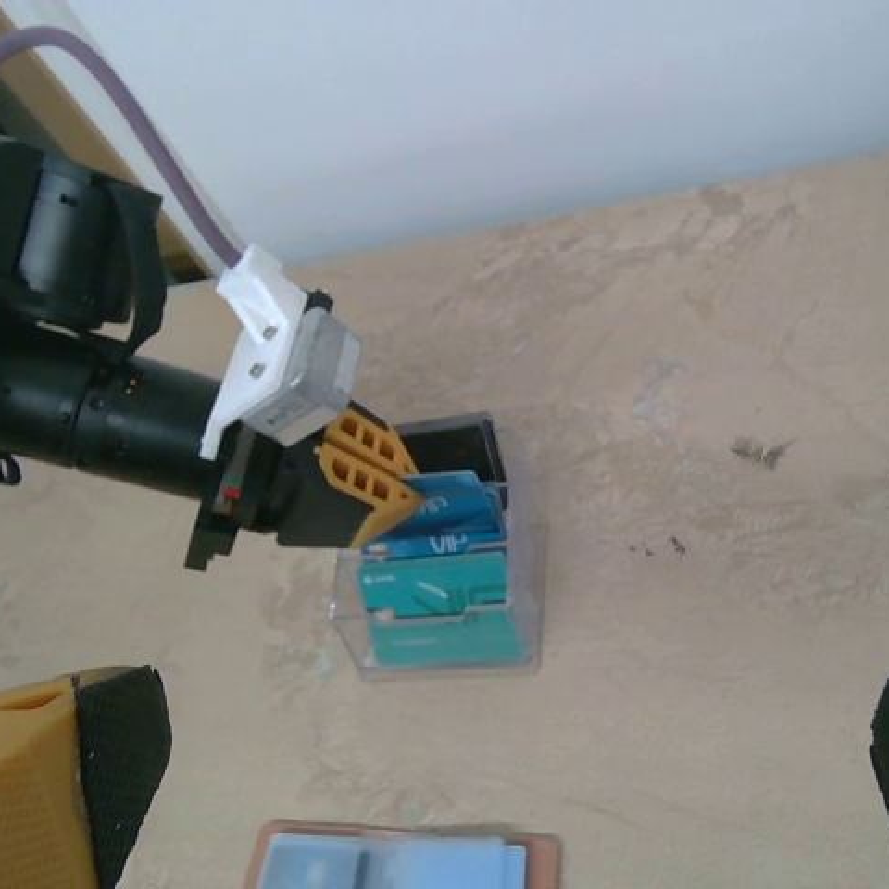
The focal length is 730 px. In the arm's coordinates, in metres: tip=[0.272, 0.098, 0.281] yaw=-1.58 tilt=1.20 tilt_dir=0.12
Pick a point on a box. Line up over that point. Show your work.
Box: at (449, 647)
Spot straight below the gripper: below the picture
Offset right in the picture ≈ -0.122 m
Offset up in the picture ≈ 0.134 m
Picture right, in the arm's axes = (cos(yaw), sin(yaw)) = (cos(-1.58), sin(-1.58)) = (-0.009, -1.000)
Picture up, in the arm's axes = (-sin(yaw), cos(yaw)) = (1.000, -0.009)
Move = offset right × picture right + offset up × picture up = -0.122 × (-0.009, -1.000) + 0.134 × (1.000, -0.009) = (0.135, 0.121) m
Target = tip + move = (0.272, 0.098) + (0.135, 0.121) = (0.407, 0.219) m
Length of the move = √(0.135² + 0.121²) = 0.181 m
Lined up before the move (within 0.02 m)? 0.181 ≥ 0.02, so no
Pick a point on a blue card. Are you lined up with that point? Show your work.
Blue card: at (460, 499)
Spot straight below the gripper: below the picture
Offset right in the picture ≈ -0.102 m
Offset up in the picture ≈ 0.195 m
Picture right, in the arm's axes = (cos(yaw), sin(yaw)) = (cos(-1.58), sin(-1.58)) = (-0.009, -1.000)
Picture up, in the arm's axes = (-sin(yaw), cos(yaw)) = (1.000, -0.009)
Move = offset right × picture right + offset up × picture up = -0.102 × (-0.009, -1.000) + 0.195 × (1.000, -0.009) = (0.196, 0.100) m
Target = tip + move = (0.272, 0.098) + (0.196, 0.100) = (0.468, 0.198) m
Length of the move = √(0.196² + 0.100²) = 0.220 m
Lined up (within 0.02 m)? 0.220 ≥ 0.02, so no
